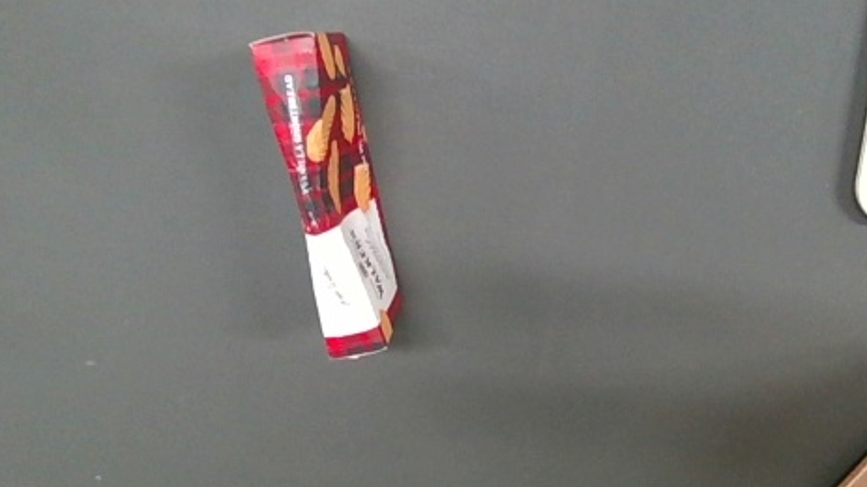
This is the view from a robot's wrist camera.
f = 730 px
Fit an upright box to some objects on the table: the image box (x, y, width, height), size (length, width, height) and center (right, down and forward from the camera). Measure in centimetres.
red snack box: [251, 32, 150, 326]; [20.8, 5.1, 10.8]; [-6.5, -3.7, 51.6] cm

